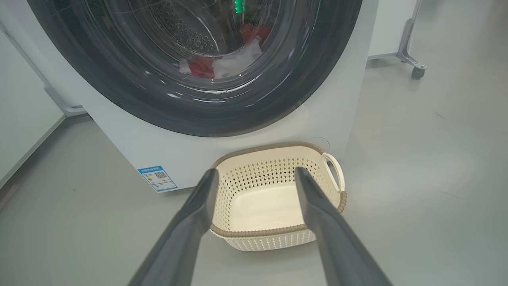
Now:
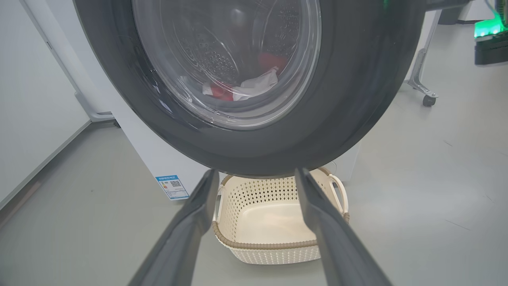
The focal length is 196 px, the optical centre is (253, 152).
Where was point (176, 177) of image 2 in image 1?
[160, 168]
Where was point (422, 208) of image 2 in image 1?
[416, 181]
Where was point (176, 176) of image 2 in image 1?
[160, 166]
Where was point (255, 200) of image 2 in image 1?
[248, 186]
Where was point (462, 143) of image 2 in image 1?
[453, 114]
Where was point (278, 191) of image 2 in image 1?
[270, 175]
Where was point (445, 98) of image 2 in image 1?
[435, 70]
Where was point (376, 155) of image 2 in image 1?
[367, 131]
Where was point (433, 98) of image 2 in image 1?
[422, 70]
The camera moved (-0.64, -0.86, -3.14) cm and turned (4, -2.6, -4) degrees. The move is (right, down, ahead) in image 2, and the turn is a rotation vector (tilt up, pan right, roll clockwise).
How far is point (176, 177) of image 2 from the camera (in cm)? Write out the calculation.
In image 1: (160, 168)
Lens distortion: small
With the camera's turn undone = (160, 168) rotated by (-4, 2.6, 4) degrees = (169, 175)
Shift in x = 169 - 176 = -7 px, too small to triangulate
Estimated depth ≈ 54.6 cm
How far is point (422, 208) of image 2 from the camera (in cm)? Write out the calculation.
In image 1: (416, 181)
Lens distortion: small
With the camera's turn undone = (416, 181) rotated by (-4, 2.6, 4) degrees = (431, 209)
Shift in x = 431 - 422 = 9 px, too small to triangulate
Estimated depth ≈ 52.2 cm
